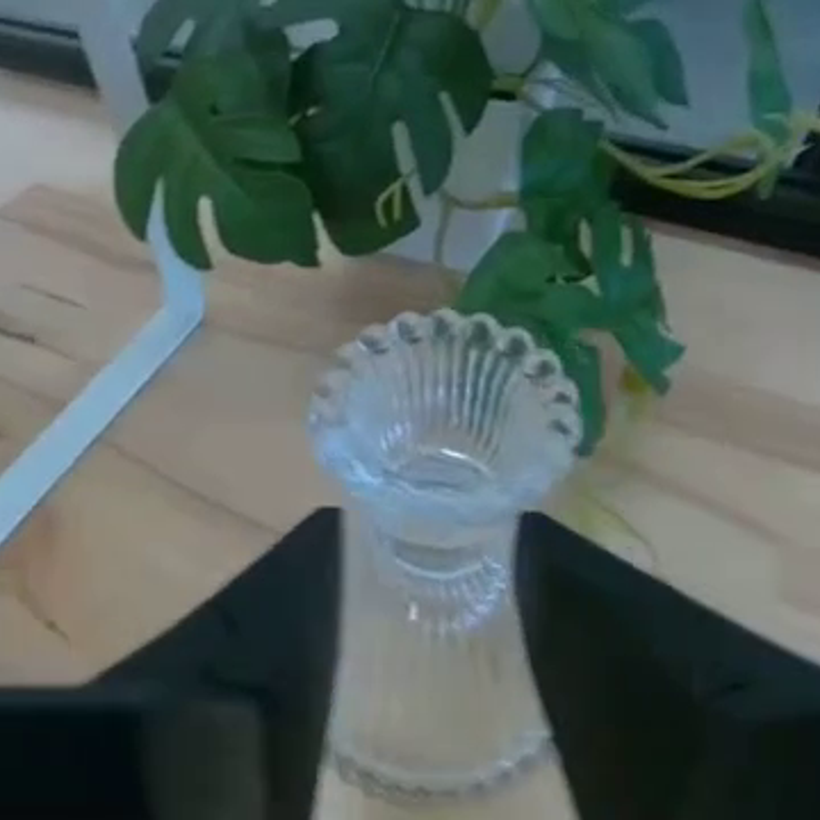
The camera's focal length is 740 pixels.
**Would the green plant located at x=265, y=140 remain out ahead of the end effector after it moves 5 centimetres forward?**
yes

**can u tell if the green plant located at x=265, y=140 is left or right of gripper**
left

